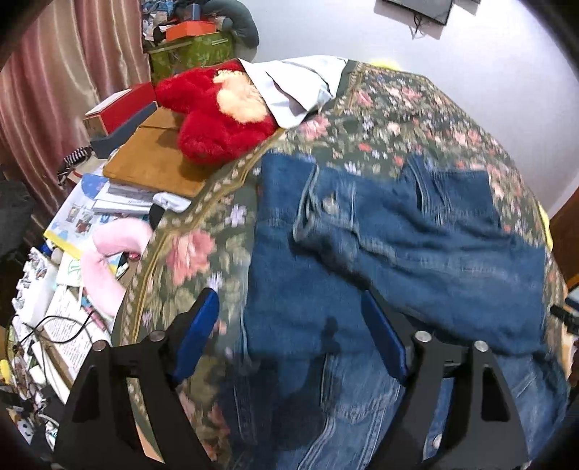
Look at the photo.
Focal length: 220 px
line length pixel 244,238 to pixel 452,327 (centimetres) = 21.9
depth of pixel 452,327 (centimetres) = 15.8
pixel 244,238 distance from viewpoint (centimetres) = 19.5
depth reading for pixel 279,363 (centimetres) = 14.5
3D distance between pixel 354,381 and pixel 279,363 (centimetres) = 7.3
